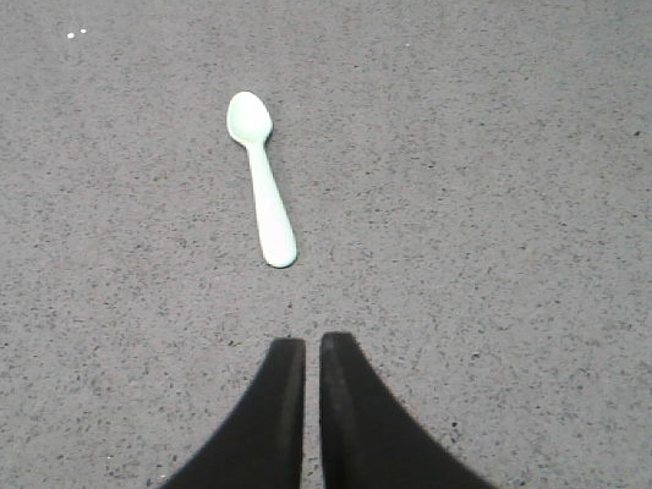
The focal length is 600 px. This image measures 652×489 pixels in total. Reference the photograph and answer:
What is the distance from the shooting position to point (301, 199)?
16.41 inches

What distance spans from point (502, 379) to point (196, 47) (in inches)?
14.71

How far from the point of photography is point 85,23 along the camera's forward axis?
1.803 ft

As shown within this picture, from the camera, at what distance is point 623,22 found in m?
0.529

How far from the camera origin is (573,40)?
1.688 ft

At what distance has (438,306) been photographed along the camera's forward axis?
36.5cm

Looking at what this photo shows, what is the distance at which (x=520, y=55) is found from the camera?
0.505 meters

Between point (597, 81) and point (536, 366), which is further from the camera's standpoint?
point (597, 81)

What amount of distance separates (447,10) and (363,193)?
23.3 centimetres

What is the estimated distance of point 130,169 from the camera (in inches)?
17.27

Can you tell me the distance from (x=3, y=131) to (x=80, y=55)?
0.333 feet

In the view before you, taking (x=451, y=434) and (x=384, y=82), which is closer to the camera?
(x=451, y=434)

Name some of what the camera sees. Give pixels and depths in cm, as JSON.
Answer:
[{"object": "pale mint-green spoon", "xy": [259, 175], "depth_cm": 41.8}]

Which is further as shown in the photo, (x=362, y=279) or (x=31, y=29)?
(x=31, y=29)

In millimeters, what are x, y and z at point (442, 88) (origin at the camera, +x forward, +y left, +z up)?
(484, -93, 125)

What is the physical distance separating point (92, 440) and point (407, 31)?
1.337ft

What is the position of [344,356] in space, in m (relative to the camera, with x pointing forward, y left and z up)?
(0.108, -0.003, -0.020)

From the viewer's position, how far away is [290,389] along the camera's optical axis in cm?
9.5
